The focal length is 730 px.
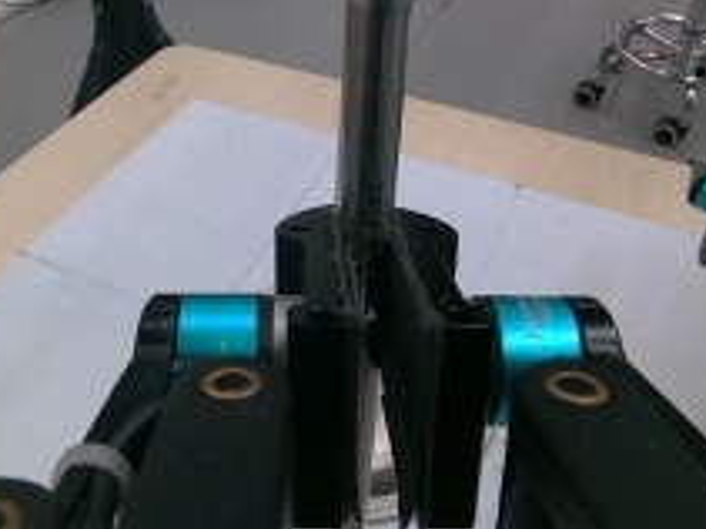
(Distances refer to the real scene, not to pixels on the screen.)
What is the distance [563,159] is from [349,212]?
0.477 meters

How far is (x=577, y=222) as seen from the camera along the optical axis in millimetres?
468

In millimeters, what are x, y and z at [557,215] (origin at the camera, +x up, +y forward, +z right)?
(31, 472, 128)

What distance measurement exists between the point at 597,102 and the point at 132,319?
157.4 cm

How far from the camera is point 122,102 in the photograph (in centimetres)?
57.7

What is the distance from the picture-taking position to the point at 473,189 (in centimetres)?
48.7

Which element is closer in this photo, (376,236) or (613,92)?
(376,236)

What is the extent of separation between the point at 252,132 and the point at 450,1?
1.773m

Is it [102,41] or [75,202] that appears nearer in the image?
[75,202]

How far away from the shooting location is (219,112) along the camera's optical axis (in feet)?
1.767

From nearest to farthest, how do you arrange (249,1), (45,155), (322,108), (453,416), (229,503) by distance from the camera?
1. (229,503)
2. (453,416)
3. (45,155)
4. (322,108)
5. (249,1)

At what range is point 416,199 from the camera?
1.561 feet

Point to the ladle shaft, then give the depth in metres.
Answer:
(369, 98), 0.088 metres

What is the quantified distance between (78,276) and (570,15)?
197.9cm

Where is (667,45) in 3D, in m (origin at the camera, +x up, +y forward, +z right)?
(0.508, 1.720, 0.721)

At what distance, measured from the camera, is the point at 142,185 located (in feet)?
1.555

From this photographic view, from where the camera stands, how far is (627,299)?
0.423 metres

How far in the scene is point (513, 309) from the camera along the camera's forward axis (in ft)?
0.274
